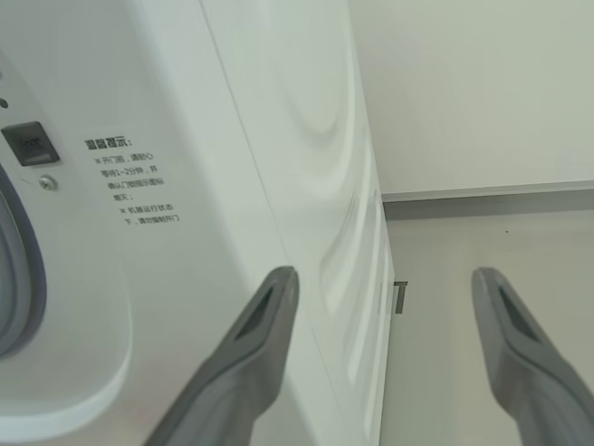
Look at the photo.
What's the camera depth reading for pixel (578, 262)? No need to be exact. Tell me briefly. Along the camera's viewing axis, pixel (578, 262) is 0.76 meters out.
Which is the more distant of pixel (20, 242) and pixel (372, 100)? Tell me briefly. As for pixel (20, 242) and pixel (372, 100), the farther away is pixel (372, 100).
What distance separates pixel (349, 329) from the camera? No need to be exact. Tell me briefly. The z-distance from the camera to pixel (349, 329) is 0.45 meters.
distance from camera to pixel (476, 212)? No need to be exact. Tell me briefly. The estimated depth of pixel (476, 212) from the camera is 1.00 meters.
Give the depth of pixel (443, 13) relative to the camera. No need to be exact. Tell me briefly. Pixel (443, 13) is at a depth of 0.75 meters.
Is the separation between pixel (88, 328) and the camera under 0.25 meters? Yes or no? no
